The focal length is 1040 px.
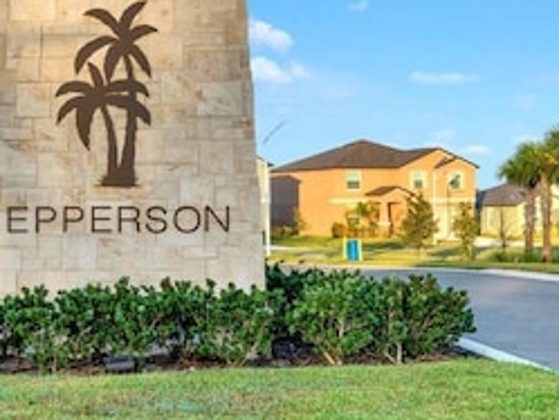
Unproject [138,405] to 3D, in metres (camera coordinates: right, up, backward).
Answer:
(-1.21, -1.68, -8.82)

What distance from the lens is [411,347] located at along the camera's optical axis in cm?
1284

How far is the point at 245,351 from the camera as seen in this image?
12.0 meters

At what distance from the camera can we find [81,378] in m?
10.7

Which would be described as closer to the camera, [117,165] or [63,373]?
[63,373]

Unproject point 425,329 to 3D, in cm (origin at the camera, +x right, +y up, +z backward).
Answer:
(173, -144, -1293)

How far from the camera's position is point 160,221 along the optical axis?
1418cm

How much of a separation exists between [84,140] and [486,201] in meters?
70.3

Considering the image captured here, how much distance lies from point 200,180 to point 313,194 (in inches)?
2534

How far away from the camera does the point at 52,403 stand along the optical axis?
8.87 meters

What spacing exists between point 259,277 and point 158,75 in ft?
10.3

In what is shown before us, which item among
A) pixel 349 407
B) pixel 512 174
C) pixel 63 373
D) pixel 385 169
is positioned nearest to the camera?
pixel 349 407

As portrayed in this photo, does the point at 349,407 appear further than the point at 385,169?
No

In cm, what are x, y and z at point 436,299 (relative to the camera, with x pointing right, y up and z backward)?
(190, -111, -1322)

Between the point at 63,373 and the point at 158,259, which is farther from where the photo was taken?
the point at 158,259

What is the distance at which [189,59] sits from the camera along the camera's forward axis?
47.7ft

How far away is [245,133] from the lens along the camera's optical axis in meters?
14.5

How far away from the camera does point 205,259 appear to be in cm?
1427

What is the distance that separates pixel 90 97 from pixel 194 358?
13.6 feet

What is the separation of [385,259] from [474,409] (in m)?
39.9

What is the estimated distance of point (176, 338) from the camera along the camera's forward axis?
483 inches

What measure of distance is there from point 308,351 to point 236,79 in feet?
13.2

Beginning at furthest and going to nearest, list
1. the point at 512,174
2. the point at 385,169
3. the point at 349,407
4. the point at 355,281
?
the point at 385,169
the point at 512,174
the point at 355,281
the point at 349,407
